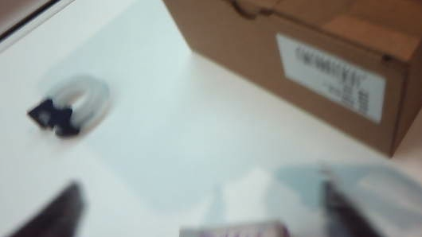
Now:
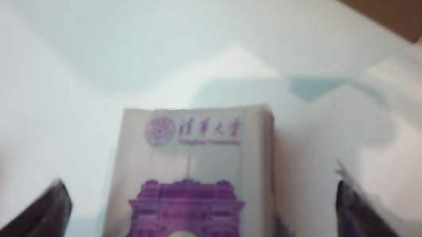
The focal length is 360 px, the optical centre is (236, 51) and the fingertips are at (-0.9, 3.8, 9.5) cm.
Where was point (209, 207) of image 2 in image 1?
out of view
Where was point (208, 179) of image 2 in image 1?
out of view
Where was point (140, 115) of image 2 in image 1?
[192, 233]
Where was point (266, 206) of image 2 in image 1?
out of view
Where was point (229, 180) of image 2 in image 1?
out of view
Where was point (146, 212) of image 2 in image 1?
out of view
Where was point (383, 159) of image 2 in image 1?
out of view
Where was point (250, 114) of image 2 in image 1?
[268, 228]
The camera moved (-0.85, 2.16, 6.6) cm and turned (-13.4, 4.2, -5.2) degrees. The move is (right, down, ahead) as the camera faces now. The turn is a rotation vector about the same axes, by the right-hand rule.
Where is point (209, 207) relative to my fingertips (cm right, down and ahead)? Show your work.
Same point in image 1: out of view, so can't triangulate
Depth by eye ≈ 10.7 cm
Right of the camera = (x - centre x) × depth / focal length = (209 - 236) × 10.7 / 360 = -0.8 cm
Down from the camera = (y - centre y) × depth / focal length = (207 - 51) × 10.7 / 360 = 4.6 cm
Offset = (right, down, depth) - fingertips = (-0.8, 4.6, 10.7) - (-0.9, 3.8, 9.5) = (0.1, 0.8, 1.2) cm
Would closing now pinch that exact spot? maybe
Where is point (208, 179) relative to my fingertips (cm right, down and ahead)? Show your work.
Same point in image 1: out of view, so can't triangulate
Depth by eye ≈ 11.1 cm
Right of the camera = (x - centre x) × depth / focal length = (208 - 236) × 11.1 / 360 = -0.9 cm
Down from the camera = (y - centre y) × depth / focal length = (179 - 51) × 11.1 / 360 = 3.9 cm
Offset = (right, down, depth) - fingertips = (-0.9, 3.9, 11.1) - (-0.9, 3.8, 9.5) = (0.0, 0.1, 1.6) cm
Would closing now pinch that exact spot? maybe
